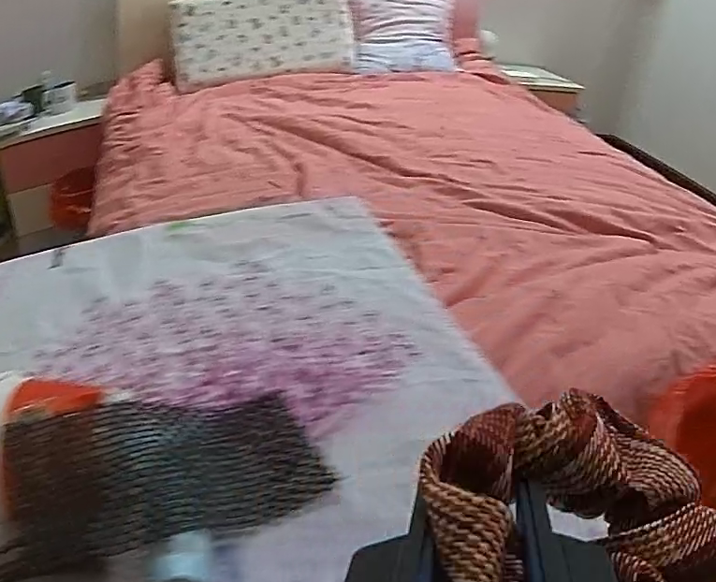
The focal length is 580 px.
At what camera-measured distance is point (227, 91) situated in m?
1.821

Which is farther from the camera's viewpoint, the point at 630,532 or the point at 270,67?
the point at 270,67

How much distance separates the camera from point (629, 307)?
0.843 meters

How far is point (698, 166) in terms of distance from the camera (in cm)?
255.4

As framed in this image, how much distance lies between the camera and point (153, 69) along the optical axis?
1865 mm

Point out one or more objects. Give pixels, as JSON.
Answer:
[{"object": "brown woven scrunchie", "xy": [561, 490]}]

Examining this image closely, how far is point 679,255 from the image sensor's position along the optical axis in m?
1.008

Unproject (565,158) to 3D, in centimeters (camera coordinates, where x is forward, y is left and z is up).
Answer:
(144.7, -54.0, 36.6)

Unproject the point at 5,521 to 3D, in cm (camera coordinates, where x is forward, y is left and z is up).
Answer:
(21.4, 16.9, -9.5)

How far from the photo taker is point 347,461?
0.916ft

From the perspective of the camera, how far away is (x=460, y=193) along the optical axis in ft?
4.007

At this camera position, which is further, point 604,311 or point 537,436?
point 604,311

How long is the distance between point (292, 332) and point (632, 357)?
1.859ft

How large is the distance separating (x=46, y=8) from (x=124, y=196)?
127.5 centimetres

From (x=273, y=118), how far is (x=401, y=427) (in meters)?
1.433

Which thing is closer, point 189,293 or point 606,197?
point 189,293

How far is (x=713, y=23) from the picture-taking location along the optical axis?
228.0cm

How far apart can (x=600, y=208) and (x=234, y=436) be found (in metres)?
1.097
